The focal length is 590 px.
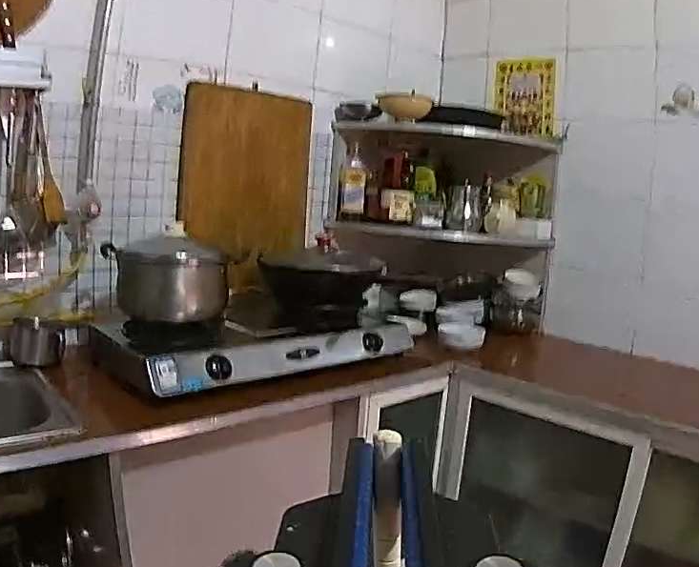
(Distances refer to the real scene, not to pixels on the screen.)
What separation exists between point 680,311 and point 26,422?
1.72 metres

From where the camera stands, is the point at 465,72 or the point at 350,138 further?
the point at 465,72

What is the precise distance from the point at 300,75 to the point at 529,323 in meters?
1.09

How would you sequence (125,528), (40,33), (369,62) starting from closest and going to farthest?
(125,528), (40,33), (369,62)

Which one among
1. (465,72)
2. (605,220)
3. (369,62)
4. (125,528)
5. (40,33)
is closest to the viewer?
(125,528)

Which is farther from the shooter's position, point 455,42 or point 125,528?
point 455,42

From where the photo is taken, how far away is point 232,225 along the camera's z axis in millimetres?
1641

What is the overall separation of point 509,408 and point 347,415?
1.353 feet

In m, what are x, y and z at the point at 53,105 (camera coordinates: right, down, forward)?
(-0.716, -0.434, 1.254)

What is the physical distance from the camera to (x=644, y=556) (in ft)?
3.79

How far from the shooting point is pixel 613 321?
1.75 metres

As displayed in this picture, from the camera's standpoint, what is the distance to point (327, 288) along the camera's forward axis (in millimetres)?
1419

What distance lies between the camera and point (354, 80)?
1.91 metres

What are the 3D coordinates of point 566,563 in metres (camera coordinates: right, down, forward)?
(0.543, 0.706, 1.297)

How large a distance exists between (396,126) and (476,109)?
0.27 meters

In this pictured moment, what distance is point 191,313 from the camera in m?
1.18

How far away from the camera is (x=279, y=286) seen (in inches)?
56.98

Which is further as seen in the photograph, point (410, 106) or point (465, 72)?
point (465, 72)

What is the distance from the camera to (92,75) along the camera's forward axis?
4.264 ft

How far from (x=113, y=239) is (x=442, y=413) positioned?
0.96m

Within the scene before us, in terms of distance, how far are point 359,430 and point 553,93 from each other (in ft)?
4.32

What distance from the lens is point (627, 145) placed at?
168.6cm

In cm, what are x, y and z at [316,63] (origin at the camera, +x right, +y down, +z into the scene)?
(-11.2, -70.0, 178.7)
